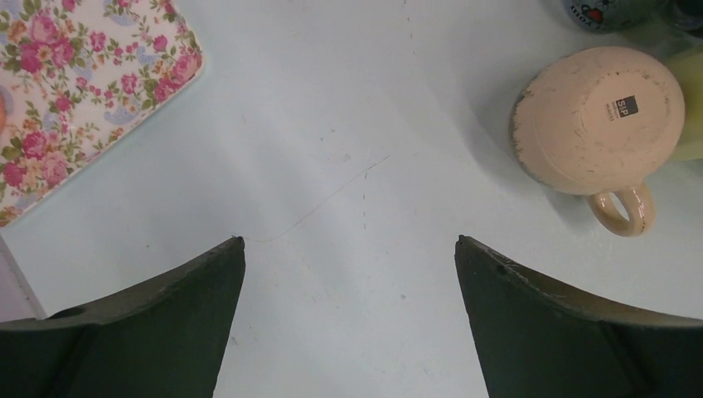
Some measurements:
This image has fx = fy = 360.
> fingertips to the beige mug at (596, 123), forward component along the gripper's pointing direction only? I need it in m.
~0.087 m
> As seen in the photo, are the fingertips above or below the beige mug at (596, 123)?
Below
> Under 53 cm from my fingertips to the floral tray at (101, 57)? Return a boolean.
True
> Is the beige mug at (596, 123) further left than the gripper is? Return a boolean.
False
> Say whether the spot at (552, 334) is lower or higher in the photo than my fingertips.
Lower
